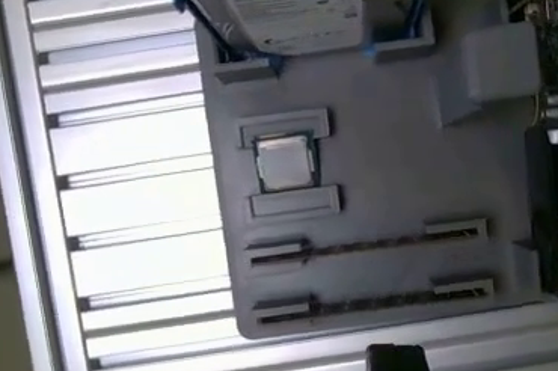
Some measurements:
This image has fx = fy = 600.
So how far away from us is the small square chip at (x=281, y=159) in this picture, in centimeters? around 36.1 cm
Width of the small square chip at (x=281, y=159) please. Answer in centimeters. around 3.5 cm
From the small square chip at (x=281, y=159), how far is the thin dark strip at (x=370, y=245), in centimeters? around 7.6 cm
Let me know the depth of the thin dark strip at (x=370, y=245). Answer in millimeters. around 372 mm
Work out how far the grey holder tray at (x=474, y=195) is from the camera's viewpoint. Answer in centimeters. around 37.2 cm
